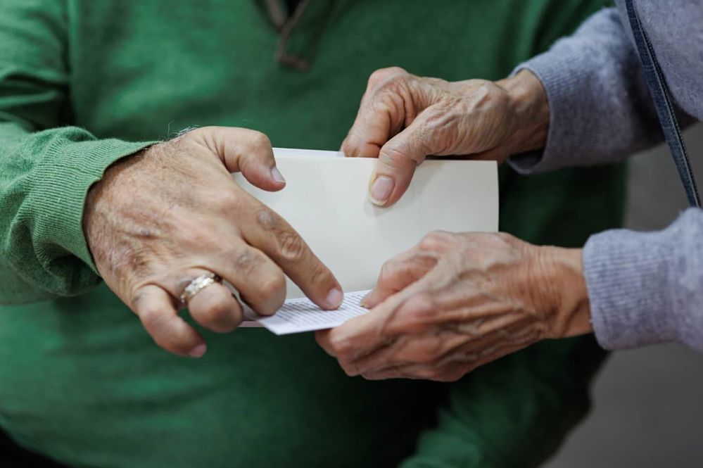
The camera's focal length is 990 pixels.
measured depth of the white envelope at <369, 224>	63.7 centimeters
